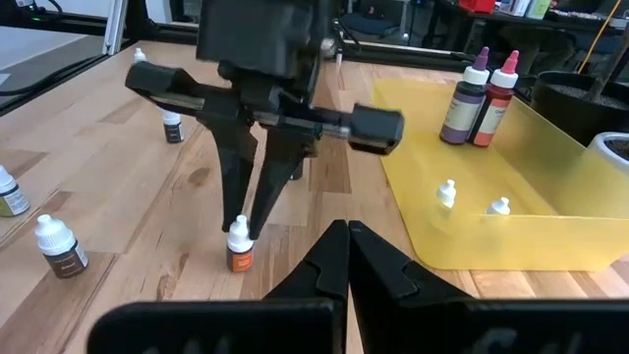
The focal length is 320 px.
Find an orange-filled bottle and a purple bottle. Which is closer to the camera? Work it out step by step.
Orange-filled bottle: pixel (239, 241), depth ≈ 22.2 cm
Purple bottle: pixel (468, 97), depth ≈ 39.4 cm
Depths: 22.2 < 39.4
Closer: orange-filled bottle
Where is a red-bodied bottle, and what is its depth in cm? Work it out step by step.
Pixel: (503, 80)
Edges: (486, 94), (509, 103)
Span in the image = sqrt((509 - 486)^2 + (103 - 94)^2) = 25 px
Actual span ≈ 3.0 cm
Depth = focal length * actual span / span in the image = 320 * 3.0 / 25 = 38.4 cm
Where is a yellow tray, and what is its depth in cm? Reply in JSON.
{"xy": [562, 232], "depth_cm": 23.2}
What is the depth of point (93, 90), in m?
0.462
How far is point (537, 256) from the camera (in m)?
0.248
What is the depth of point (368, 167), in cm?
36.7
